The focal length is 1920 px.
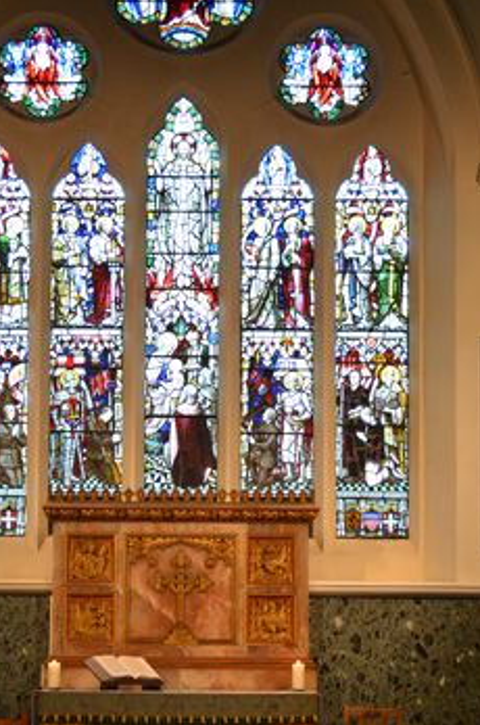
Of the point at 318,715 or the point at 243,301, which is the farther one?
the point at 243,301

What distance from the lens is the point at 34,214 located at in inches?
613

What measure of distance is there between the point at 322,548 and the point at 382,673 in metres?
1.14

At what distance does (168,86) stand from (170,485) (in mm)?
3275

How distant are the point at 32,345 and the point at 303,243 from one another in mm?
2354

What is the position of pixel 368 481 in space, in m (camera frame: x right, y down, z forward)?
(1.02, 0.95, 15.32)

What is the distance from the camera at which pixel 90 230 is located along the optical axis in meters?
15.7

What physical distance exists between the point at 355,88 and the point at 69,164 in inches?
95.2

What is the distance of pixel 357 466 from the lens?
50.3 ft

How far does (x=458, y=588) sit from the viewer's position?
48.1 feet

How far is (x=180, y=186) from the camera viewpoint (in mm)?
15747

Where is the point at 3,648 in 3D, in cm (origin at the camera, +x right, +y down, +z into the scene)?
(-180, 218, 1448)

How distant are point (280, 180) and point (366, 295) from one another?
118 cm

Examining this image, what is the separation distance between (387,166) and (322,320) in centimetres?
140

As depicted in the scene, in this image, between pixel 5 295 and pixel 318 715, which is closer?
pixel 318 715

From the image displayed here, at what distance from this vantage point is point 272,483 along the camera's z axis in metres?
15.3

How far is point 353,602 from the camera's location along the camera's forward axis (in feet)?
48.2

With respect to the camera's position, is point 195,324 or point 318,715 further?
point 195,324

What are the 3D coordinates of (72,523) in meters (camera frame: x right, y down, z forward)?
(-1.20, 1.15, 13.68)

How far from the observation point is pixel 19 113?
51.7 ft

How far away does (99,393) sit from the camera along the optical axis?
15.4m
